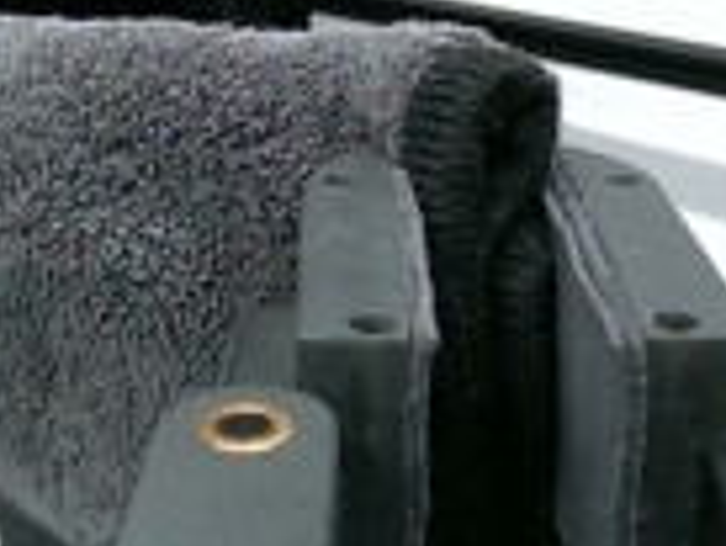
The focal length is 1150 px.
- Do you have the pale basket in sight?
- no
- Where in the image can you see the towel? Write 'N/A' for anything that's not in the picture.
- (x=98, y=235)
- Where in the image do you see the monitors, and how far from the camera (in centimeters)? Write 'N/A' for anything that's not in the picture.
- N/A
